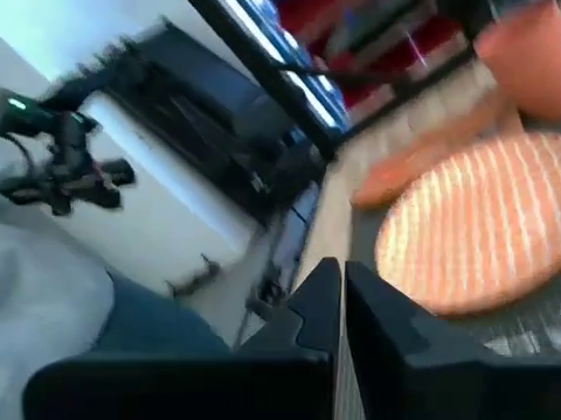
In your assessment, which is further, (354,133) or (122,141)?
(122,141)

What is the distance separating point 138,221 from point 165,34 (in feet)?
4.136

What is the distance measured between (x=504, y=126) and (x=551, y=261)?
0.231 m

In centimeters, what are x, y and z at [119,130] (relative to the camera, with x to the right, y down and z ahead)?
(-101.1, -50.7, 247.4)

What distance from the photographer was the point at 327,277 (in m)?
0.089

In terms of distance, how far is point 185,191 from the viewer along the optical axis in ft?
8.564

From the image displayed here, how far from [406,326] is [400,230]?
37.7 centimetres

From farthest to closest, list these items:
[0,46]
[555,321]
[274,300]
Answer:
[0,46] → [274,300] → [555,321]

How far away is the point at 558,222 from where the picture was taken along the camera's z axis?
289 millimetres

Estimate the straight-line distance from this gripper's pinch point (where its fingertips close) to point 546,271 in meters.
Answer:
0.235

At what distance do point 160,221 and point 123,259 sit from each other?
516 millimetres

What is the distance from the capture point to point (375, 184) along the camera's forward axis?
55.9cm

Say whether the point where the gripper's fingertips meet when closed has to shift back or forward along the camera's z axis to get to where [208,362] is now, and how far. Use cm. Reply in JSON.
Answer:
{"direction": "back", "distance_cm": 7.3}

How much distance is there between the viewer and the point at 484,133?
459mm

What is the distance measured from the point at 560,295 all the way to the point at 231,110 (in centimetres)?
204.9

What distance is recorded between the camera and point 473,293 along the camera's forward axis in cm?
29.1

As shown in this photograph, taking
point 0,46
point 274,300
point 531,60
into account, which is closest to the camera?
point 531,60

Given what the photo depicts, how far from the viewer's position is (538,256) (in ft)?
0.908

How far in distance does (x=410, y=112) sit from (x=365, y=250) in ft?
1.181

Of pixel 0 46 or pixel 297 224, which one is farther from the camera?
pixel 0 46

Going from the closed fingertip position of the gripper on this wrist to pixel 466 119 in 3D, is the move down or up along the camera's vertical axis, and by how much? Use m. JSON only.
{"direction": "up", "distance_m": 0.143}

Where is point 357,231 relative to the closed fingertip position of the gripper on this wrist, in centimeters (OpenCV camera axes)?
(9.0, 1.1, 42.0)

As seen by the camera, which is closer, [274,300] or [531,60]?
[531,60]

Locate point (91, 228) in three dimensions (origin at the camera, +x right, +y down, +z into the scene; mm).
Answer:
(-1342, 130, 2802)

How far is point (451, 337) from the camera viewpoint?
61 mm

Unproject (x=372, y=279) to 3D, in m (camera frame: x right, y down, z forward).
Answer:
(0.021, 0.016, 0.087)

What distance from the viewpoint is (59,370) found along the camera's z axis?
3.5 cm
